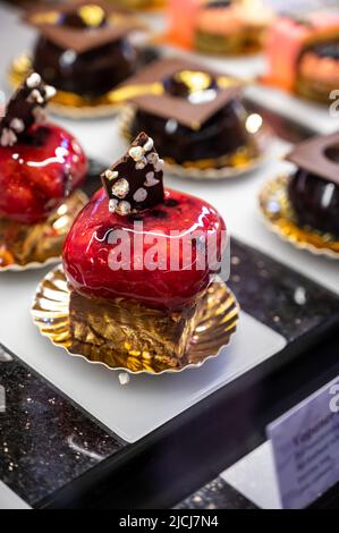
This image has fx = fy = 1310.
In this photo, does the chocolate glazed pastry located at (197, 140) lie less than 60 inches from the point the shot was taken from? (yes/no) Yes
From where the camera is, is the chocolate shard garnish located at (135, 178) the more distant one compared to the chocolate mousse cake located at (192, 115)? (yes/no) No
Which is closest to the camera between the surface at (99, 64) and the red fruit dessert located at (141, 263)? The red fruit dessert located at (141, 263)
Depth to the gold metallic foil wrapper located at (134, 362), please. 21.3 inches
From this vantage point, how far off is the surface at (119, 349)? 21.4 inches
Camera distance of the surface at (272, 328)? 23.2 inches
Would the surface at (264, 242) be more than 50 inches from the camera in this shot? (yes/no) No
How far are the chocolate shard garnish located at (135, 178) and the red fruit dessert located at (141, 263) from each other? 1.4 inches
